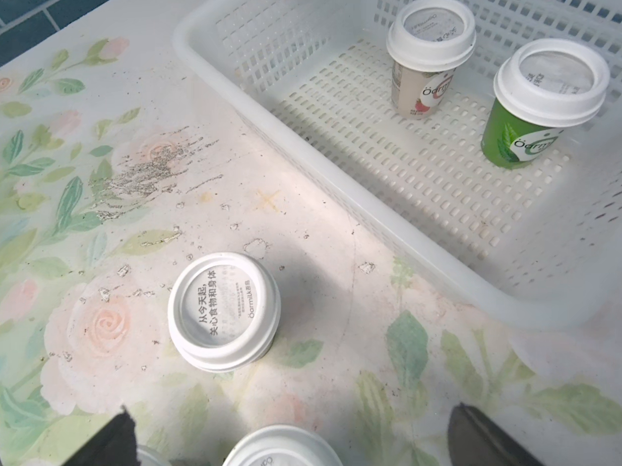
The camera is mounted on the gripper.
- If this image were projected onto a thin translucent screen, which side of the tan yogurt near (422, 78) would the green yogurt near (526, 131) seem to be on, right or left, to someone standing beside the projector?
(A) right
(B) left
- A
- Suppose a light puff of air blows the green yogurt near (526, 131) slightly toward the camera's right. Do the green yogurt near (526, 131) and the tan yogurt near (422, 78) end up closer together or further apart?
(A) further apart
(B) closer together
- A
